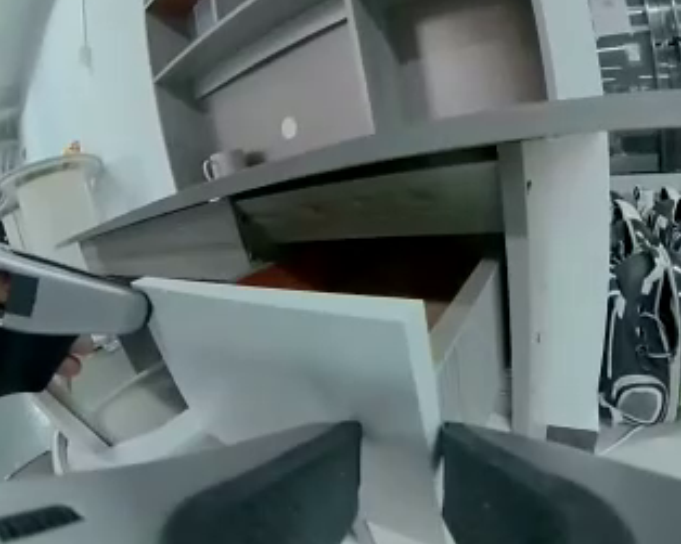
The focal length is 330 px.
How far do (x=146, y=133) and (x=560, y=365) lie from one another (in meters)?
1.463

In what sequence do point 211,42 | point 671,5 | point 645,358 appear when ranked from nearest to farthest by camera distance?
1. point 645,358
2. point 211,42
3. point 671,5

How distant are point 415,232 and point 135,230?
0.366 m

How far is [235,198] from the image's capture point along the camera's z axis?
251 millimetres

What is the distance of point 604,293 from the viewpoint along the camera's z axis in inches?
16.97

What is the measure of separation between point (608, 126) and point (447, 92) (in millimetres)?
489

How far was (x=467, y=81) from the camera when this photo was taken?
452mm

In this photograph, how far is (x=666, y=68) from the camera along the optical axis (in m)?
1.569

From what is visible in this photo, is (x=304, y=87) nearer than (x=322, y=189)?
No

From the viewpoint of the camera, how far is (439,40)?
452mm

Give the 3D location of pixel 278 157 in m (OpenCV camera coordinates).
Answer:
(-0.151, -0.268, 0.760)

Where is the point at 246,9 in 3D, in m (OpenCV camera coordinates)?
(-0.194, -0.475, 0.512)

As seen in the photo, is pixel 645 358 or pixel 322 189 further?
pixel 645 358

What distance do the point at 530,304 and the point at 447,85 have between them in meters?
0.467

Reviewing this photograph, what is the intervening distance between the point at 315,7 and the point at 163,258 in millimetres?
541

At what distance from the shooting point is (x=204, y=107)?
0.845 meters

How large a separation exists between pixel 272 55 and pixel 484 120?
73.5 cm

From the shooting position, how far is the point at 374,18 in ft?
1.459

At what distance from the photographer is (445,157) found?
0.150 metres

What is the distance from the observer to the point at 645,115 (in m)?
0.063

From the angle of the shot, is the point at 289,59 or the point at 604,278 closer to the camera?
the point at 604,278

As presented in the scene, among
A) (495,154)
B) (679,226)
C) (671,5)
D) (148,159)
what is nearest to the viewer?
(495,154)

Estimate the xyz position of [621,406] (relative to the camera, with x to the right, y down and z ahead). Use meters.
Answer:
(0.621, 0.318, 0.542)
